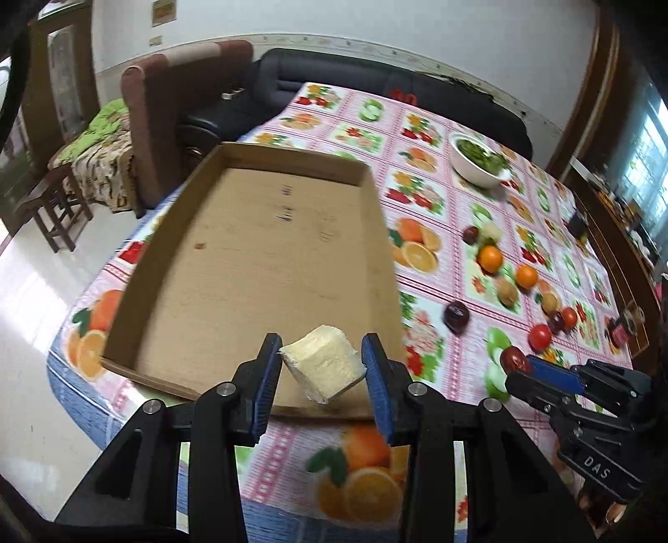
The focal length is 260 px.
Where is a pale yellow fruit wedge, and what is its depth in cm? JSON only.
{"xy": [323, 366], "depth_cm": 10.3}
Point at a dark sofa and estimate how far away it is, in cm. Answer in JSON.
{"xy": [334, 71], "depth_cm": 117.1}
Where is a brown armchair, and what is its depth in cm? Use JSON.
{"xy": [167, 109], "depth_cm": 92.5}
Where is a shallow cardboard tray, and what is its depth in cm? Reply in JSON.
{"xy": [259, 259], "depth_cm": 23.8}
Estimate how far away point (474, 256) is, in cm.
30.1
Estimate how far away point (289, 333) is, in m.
0.199
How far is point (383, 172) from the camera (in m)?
0.385
